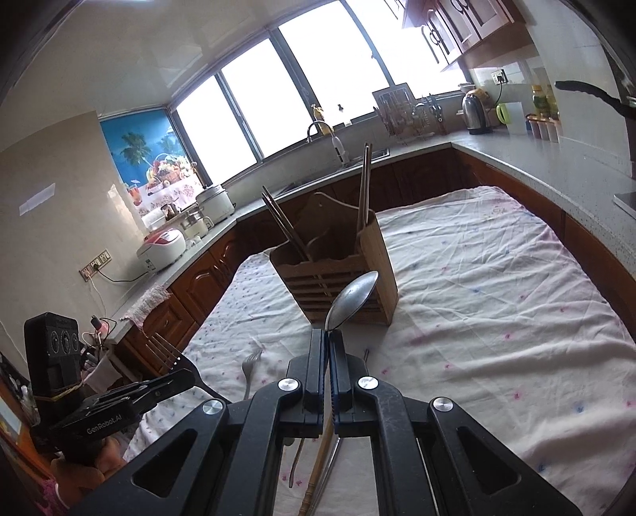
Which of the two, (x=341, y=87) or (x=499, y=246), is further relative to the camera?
(x=341, y=87)

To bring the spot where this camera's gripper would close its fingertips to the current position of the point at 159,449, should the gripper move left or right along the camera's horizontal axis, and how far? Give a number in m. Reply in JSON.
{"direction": "left", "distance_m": 0.046}

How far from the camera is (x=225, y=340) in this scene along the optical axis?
1.462 feet

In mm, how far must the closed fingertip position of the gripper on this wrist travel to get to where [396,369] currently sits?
160

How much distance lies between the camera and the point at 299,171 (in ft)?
6.668

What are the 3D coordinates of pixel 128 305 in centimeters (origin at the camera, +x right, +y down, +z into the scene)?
(-106.0, 18.5, 100.9)

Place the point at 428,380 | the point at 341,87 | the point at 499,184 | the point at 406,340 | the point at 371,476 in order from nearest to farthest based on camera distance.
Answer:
the point at 371,476 → the point at 428,380 → the point at 406,340 → the point at 499,184 → the point at 341,87

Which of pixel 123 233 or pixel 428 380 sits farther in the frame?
pixel 123 233

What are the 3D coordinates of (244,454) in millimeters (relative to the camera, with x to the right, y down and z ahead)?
(-20, 46, 47)

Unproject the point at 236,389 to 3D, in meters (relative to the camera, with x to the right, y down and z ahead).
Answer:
(-0.130, 0.178, 0.321)

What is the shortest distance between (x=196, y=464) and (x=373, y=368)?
24.8cm

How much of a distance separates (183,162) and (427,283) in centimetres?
262.5

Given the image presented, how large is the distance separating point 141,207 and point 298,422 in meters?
2.112

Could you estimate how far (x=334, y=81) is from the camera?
1.688 m

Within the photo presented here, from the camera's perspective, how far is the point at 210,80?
1.762 meters

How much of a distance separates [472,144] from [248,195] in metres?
2.061

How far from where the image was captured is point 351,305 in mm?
118

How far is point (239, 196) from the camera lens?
7.625 feet

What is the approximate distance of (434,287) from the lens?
32.4 cm

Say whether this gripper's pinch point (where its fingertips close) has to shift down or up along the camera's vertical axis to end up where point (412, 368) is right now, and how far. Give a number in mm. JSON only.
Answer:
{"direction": "down", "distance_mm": 69}

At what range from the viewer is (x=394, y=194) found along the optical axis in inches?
53.55

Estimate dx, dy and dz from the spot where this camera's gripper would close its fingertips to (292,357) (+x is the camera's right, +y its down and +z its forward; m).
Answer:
(-0.046, 0.088, 0.212)

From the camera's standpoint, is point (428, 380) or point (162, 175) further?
point (162, 175)

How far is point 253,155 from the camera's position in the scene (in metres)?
2.148

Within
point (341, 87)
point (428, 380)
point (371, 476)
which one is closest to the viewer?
point (371, 476)

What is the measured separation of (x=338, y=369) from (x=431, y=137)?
1736 mm

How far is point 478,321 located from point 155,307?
113.8cm
